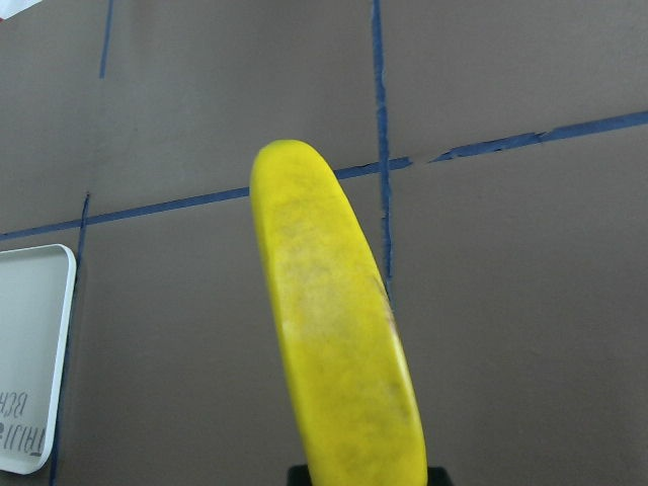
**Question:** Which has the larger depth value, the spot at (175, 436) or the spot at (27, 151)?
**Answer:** the spot at (27, 151)

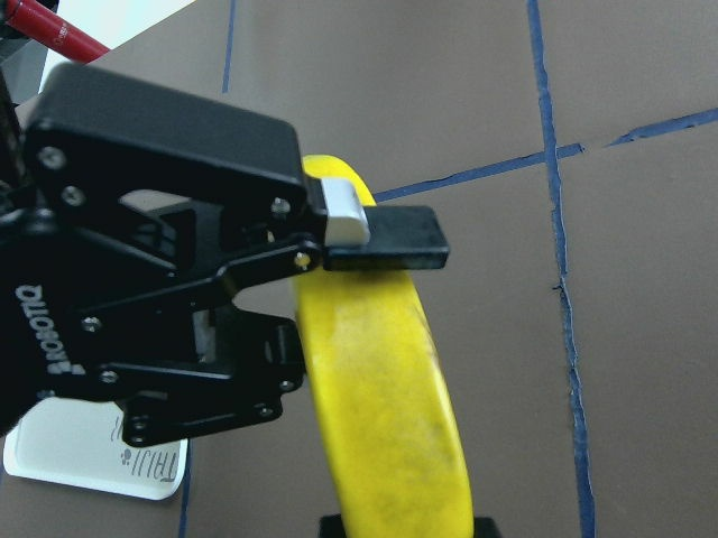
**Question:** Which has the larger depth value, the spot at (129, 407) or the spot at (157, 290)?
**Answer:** the spot at (129, 407)

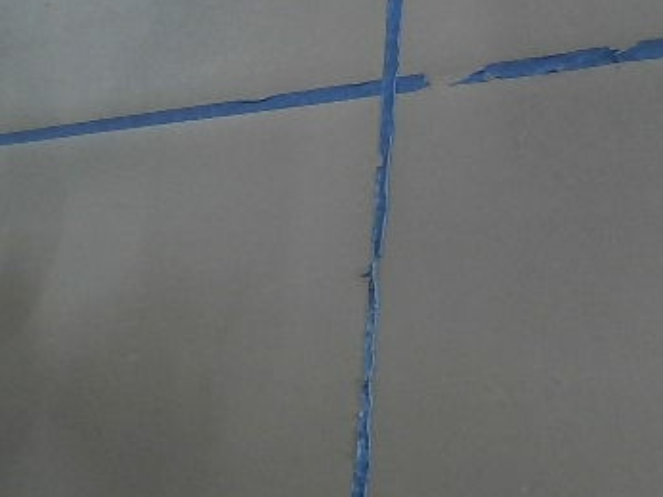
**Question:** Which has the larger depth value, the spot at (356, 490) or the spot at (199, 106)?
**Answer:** the spot at (199, 106)

